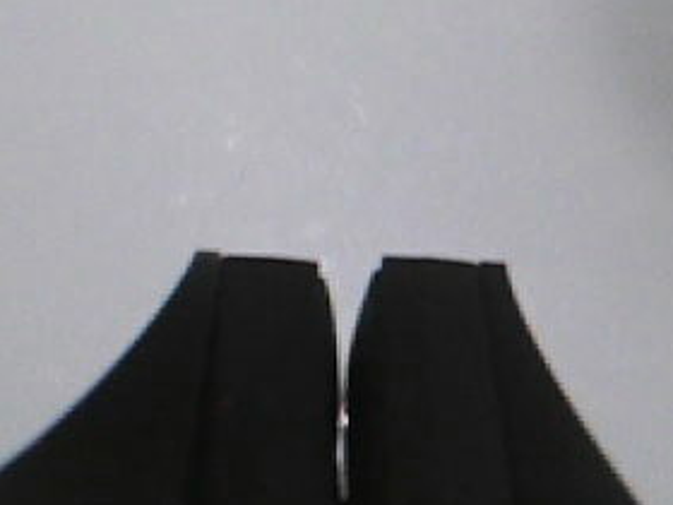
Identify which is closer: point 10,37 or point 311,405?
point 311,405

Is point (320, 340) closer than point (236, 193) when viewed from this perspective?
Yes

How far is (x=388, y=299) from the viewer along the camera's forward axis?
0.109 metres

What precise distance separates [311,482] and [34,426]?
0.320 m

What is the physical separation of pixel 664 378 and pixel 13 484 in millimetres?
324

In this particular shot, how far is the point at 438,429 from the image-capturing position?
92 mm

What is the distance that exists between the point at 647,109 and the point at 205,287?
1.219 ft

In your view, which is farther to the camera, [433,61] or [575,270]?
[433,61]

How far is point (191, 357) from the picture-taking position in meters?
0.097

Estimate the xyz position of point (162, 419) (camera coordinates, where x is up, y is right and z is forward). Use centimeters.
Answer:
(-1.2, -1.3, 8.9)

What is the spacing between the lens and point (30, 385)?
0.400 m

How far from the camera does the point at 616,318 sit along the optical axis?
0.395 m

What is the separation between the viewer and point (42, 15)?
524 millimetres

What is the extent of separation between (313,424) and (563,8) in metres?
0.428

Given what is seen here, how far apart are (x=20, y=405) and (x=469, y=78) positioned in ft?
0.691

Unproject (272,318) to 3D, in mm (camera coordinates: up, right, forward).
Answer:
(-6, -6, 106)

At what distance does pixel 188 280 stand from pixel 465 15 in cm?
40.6

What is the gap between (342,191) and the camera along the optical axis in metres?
0.440

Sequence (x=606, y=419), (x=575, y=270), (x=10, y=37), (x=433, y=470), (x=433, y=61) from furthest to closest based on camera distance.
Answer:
(x=10, y=37), (x=433, y=61), (x=575, y=270), (x=606, y=419), (x=433, y=470)

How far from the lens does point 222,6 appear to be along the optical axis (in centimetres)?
51.5

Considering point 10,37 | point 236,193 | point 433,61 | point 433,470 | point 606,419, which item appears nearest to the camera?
point 433,470

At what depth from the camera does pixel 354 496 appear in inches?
3.55

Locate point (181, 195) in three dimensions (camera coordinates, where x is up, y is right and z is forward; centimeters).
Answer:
(2.1, -5.8, 44.6)
